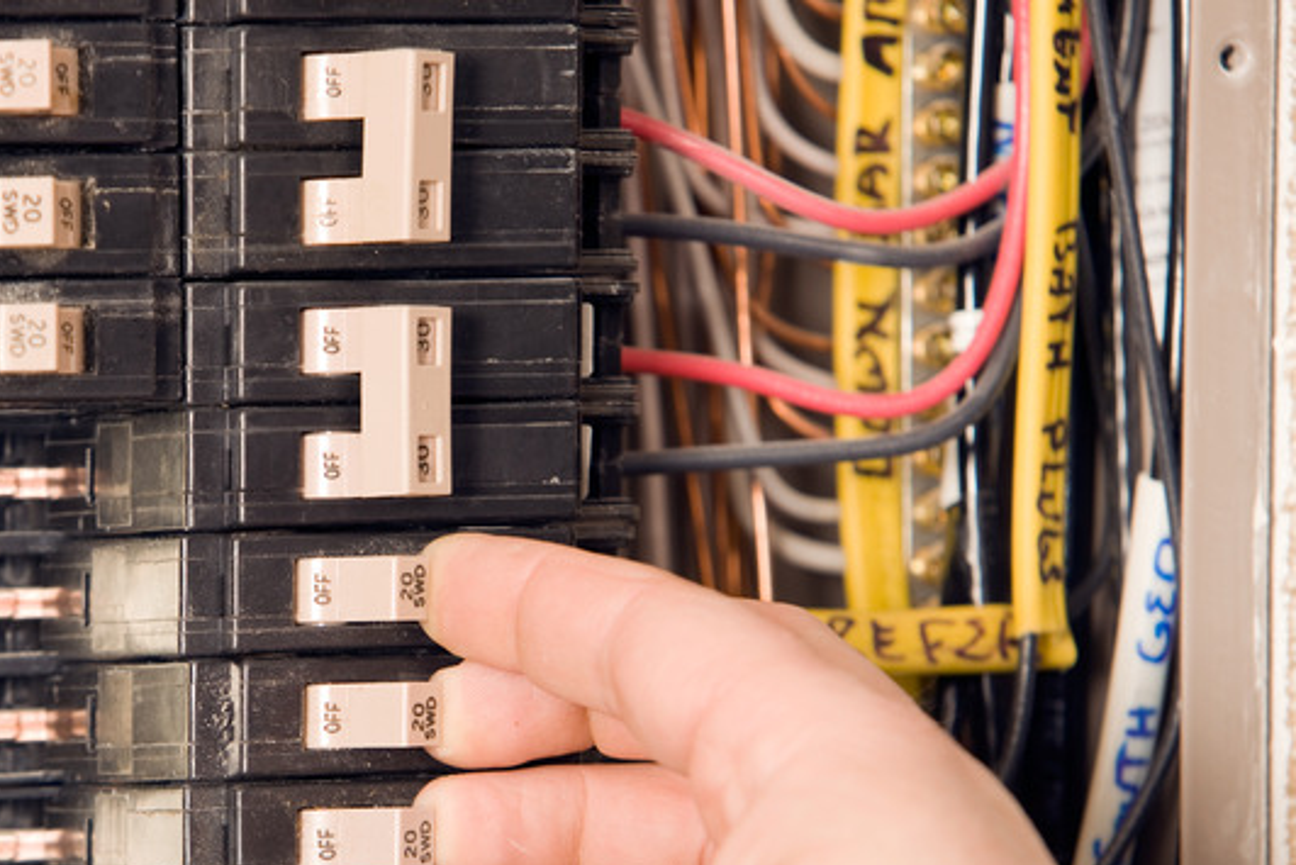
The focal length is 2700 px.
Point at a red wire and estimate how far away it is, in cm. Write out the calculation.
Pixel: (810, 198)
Opposite edges: (624, 125), (985, 203)
Apparent size = sqrt((985 - 624)^2 + (203 - 125)^2) = 369 px
True size: about 6.8 cm
Distance = focal length * true size / apparent size = 2700 * 6.8 / 369 = 49.8 cm
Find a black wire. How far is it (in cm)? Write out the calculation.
Pixel: (836, 449)
Opposite edges: (617, 469), (1002, 391)
Apparent size = sqrt((1002 - 617)^2 + (469 - 391)^2) = 393 px
True size: about 7.3 cm
Distance = focal length * true size / apparent size = 2700 * 7.3 / 393 = 50.2 cm
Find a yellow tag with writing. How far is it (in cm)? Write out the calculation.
Pixel: (943, 639)
Opposite edges: (814, 615), (1077, 651)
Apparent size = sqrt((1077 - 814)^2 + (651 - 615)^2) = 265 px
True size: about 4.9 cm
Distance = focal length * true size / apparent size = 2700 * 4.9 / 265 = 49.9 cm
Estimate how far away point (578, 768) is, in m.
0.47
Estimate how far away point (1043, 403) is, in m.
0.50
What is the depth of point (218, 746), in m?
0.46
